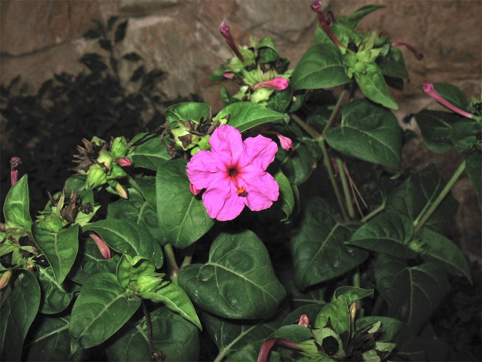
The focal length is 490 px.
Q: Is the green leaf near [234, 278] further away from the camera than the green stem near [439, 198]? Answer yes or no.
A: no
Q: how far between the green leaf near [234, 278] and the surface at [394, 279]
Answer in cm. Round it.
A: About 6 cm, straight-line.
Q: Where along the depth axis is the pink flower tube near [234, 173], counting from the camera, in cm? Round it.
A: Close to 15 cm.
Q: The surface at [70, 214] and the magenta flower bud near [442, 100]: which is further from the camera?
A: The magenta flower bud near [442, 100] is more distant.
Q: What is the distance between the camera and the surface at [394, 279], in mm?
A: 181 mm or so.
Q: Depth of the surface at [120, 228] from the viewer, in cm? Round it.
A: Roughly 15 cm from the viewpoint.
